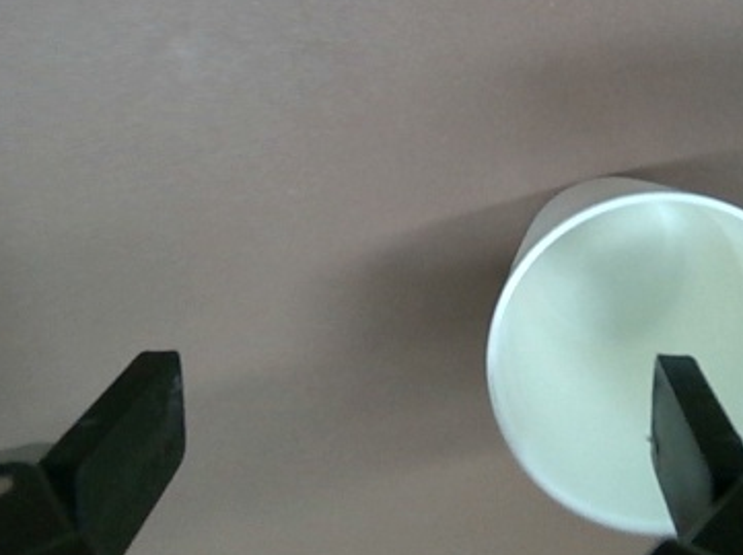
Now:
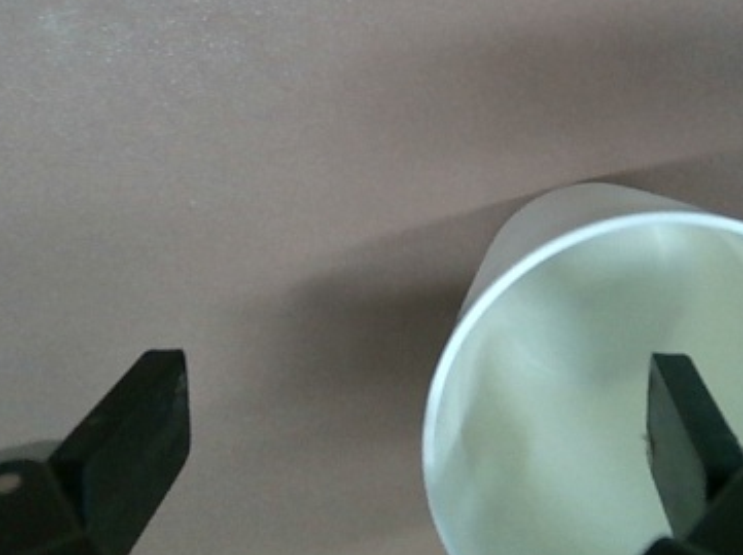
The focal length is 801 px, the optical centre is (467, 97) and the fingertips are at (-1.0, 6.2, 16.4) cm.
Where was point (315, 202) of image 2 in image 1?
[389, 192]
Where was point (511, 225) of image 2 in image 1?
[545, 210]
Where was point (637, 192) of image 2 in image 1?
[647, 183]
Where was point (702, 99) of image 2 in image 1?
[703, 109]
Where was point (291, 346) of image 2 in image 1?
[369, 307]
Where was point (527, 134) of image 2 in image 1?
[560, 137]
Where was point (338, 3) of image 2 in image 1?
[408, 33]
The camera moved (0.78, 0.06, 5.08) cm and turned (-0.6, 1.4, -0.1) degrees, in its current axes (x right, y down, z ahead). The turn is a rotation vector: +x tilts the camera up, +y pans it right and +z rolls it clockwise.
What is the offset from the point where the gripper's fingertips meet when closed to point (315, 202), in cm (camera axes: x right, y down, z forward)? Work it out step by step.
In image 1: (389, 192)
Lens distortion: small
Without the rotation = (389, 192) rotated by (0.6, -1.4, 0.1) degrees = (369, 184)
Shift in x = 369 - 315 = 54 px
Pixels from centre = 369 - 467 = -98 px
Depth = (focal length * move right - pixels from centre * move ahead) / shift = (801 * 0.78 - (-98) * 5.08) / 54 = (624.78 - (-497.84)) / 54 = 1122.62 / 54 = 20.8 cm
Right of the camera = (x - centre x) * depth / focal length = (315 - 467) * 20.8 / 801 = -3.9 cm
Down from the camera = (y - centre y) * depth / focal length = (202 - 97) * 20.8 / 801 = 2.7 cm
Offset = (right, down, depth) - fingertips = (-3.9, 2.7, 20.8) - (-1.0, 6.2, 16.4) = (-2.9, -3.5, 4.4) cm
Would closing now pinch that exact spot? no
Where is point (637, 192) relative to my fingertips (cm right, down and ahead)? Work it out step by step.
In image 1: (647, 183)
Lens distortion: small
Without the rotation = (647, 183) rotated by (0.6, -1.4, 0.1) degrees = (626, 174)
Shift in y = 174 - 192 = -18 px
Pixels from centre = 174 - 97 = 77 px
Depth = (focal length * move down - pixels from centre * move ahead) / shift = (801 * 0.06 - 77 * 5.08) / (-18) = (48.06 - 391.16) / (-18) = -343.1 / (-18) = 19.1 cm
Right of the camera = (x - centre x) * depth / focal length = (637 - 467) * 19.1 / 801 = 4.1 cm
Down from the camera = (y - centre y) * depth / focal length = (192 - 97) * 19.1 / 801 = 2.3 cm
Offset = (right, down, depth) - fingertips = (4.1, 2.3, 19.1) - (-1.0, 6.2, 16.4) = (5.1, -3.9, 2.7) cm
Would closing now pinch that exact spot? no
